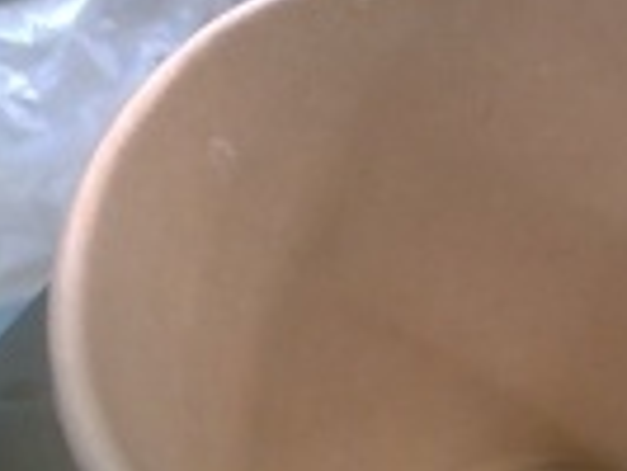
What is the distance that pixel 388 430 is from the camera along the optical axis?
127 millimetres

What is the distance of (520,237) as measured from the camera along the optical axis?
0.12 m

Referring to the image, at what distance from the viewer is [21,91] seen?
7.37 inches

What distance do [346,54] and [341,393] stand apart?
1.63 inches

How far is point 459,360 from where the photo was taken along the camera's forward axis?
0.13m

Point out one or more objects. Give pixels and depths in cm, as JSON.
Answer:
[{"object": "cup", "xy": [586, 355], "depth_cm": 13.1}]

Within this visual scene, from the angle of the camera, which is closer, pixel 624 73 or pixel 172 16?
pixel 624 73

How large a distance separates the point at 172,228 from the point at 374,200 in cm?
2.8

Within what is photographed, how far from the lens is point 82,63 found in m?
0.19

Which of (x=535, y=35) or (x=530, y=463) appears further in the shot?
(x=530, y=463)

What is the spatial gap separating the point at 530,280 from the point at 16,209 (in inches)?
4.22

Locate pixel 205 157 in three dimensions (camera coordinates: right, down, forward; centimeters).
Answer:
(-0.9, -0.7, 8.8)

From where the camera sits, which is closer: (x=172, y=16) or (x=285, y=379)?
(x=285, y=379)

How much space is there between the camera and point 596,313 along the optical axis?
125mm

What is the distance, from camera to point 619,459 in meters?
0.14

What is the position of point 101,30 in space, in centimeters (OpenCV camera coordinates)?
(-3.8, -3.8, 19.4)

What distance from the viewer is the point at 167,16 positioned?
0.20 meters
